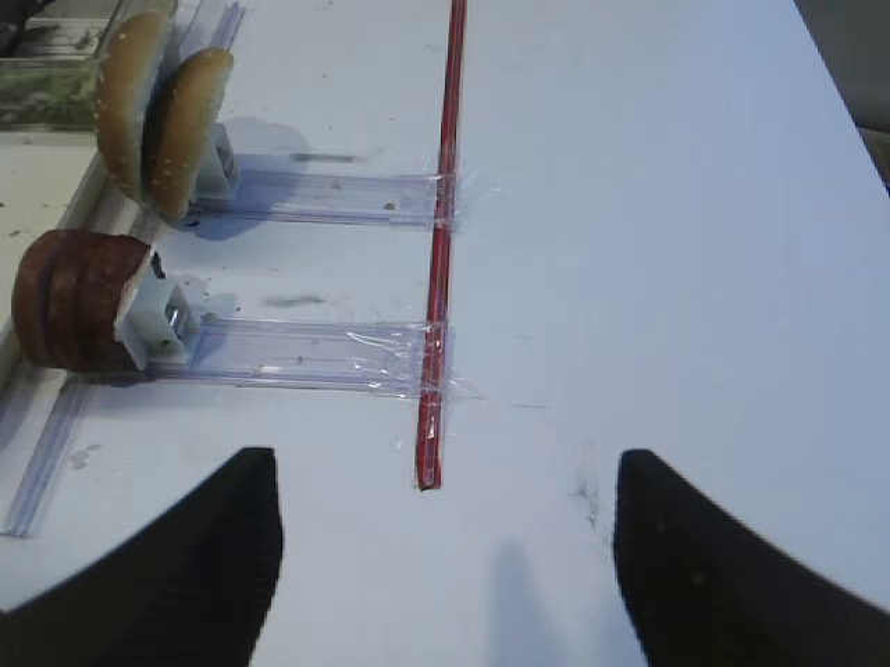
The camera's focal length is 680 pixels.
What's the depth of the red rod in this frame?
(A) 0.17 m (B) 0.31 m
(B)
